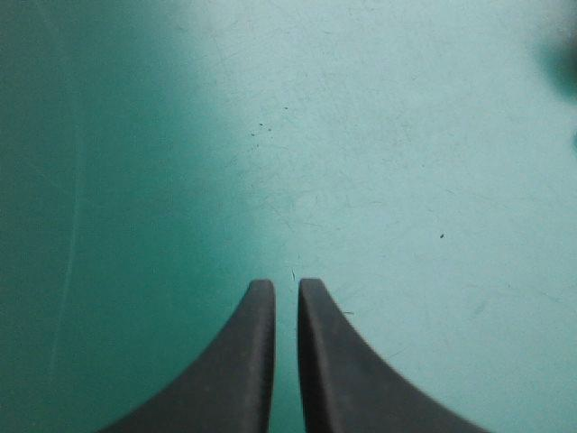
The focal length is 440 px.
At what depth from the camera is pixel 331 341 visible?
8.5 centimetres

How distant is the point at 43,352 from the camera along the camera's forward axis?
345 mm

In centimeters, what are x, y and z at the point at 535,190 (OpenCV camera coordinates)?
(20.7, -0.3, 37.2)

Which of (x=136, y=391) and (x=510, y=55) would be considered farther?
(x=510, y=55)

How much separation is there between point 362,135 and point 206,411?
0.36 meters

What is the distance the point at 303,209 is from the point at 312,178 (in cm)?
3.1

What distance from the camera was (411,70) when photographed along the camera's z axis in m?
0.43

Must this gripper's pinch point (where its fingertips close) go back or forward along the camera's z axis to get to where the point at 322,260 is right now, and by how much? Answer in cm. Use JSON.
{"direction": "forward", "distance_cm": 24.0}

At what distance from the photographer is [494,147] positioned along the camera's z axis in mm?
391

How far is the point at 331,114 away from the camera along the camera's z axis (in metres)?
0.42

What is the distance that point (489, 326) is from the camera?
0.33 meters

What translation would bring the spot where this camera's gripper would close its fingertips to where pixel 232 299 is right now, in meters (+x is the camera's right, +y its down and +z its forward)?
(-0.043, 0.052, 0.231)

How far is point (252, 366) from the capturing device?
0.08 m

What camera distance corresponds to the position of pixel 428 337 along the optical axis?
330mm

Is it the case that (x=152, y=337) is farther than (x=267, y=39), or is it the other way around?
(x=267, y=39)

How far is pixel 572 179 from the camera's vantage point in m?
0.38

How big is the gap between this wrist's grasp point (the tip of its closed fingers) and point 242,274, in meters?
0.24

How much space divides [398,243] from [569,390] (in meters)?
0.15

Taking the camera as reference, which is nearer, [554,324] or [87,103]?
[554,324]

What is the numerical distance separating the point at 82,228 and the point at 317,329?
34.6cm

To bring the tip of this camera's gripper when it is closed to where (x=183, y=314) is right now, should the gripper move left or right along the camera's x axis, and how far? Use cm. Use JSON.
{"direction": "left", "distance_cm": 8.1}

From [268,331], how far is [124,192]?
335 millimetres

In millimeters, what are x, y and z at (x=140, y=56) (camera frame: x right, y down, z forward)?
(-148, -141, 458)

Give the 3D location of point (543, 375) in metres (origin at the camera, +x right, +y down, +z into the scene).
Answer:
(0.181, 0.127, 0.315)

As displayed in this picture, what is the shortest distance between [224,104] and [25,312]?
244mm
